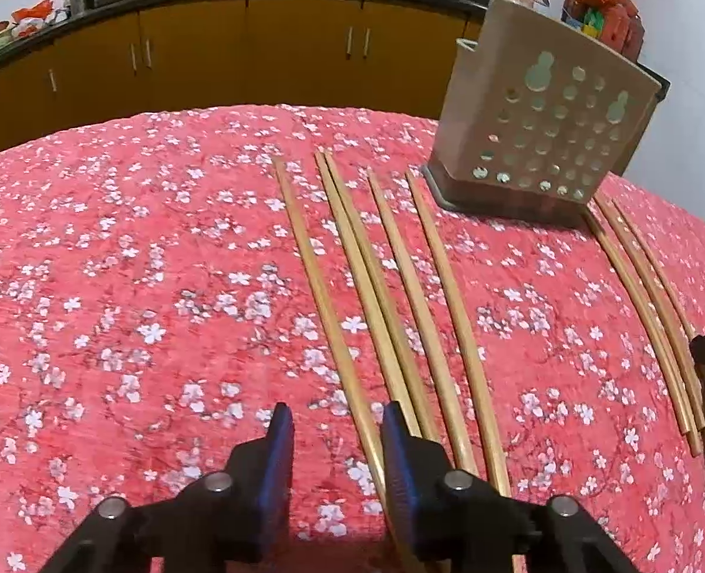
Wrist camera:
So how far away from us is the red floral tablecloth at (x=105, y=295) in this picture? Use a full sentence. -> The depth at the red floral tablecloth at (x=105, y=295) is 0.153 meters.
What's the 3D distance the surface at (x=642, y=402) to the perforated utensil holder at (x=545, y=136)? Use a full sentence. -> Going straight from the surface at (x=642, y=402) to the perforated utensil holder at (x=545, y=136) covers 0.170 meters.
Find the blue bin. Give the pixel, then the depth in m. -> I can't spot any blue bin.
